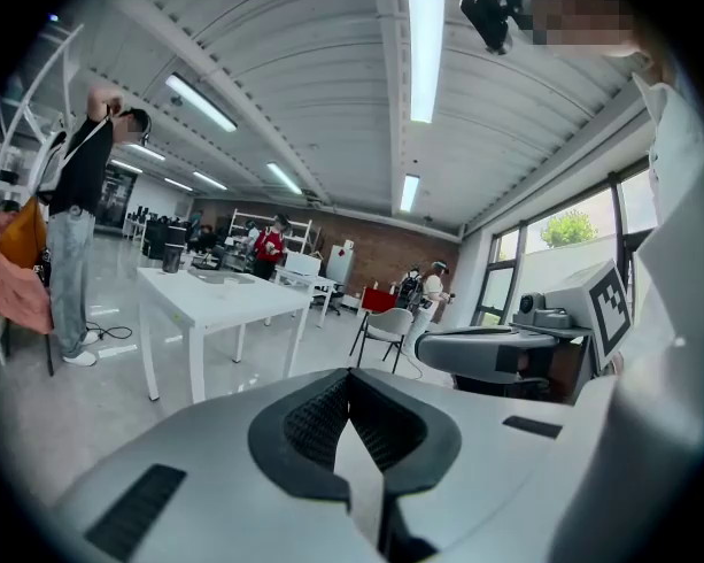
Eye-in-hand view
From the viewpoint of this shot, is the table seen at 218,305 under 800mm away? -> Yes
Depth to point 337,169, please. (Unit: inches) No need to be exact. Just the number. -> 125
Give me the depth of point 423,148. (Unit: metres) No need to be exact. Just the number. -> 1.99
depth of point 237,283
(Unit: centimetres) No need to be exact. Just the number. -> 63
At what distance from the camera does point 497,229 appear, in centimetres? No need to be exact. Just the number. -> 276
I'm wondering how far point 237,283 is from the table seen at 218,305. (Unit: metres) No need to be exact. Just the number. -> 0.12
